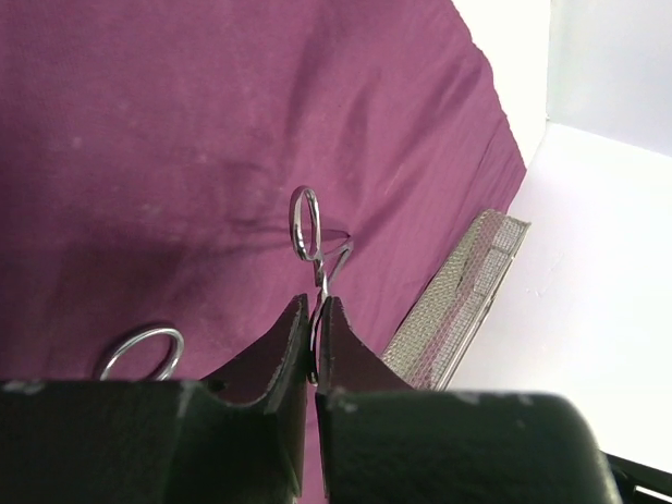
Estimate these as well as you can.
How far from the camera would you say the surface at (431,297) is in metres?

0.494

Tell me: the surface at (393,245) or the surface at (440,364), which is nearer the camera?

surface at (393,245)

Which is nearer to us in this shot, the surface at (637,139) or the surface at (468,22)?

surface at (468,22)

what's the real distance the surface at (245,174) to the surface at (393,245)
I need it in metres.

0.193

